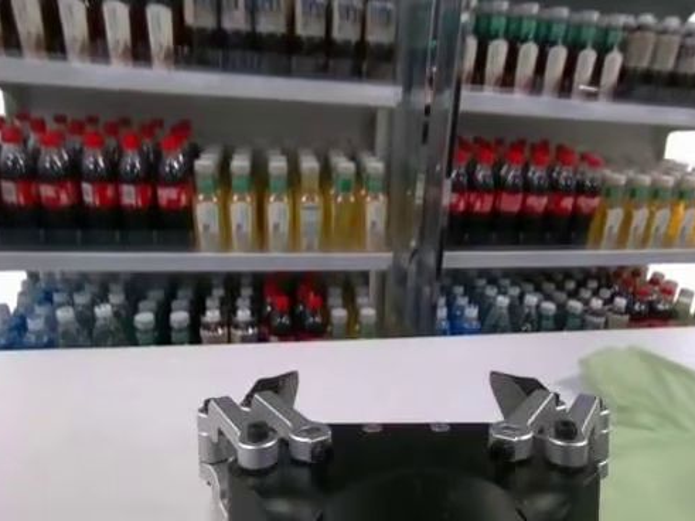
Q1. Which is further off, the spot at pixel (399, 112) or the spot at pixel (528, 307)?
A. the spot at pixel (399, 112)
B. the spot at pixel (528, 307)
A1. B.

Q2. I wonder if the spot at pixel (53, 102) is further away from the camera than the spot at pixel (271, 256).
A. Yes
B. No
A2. A.

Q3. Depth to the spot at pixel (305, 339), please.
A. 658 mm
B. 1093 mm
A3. B.

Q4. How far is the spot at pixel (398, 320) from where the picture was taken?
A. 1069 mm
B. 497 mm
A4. A.

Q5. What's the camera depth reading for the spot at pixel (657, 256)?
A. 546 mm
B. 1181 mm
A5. B.

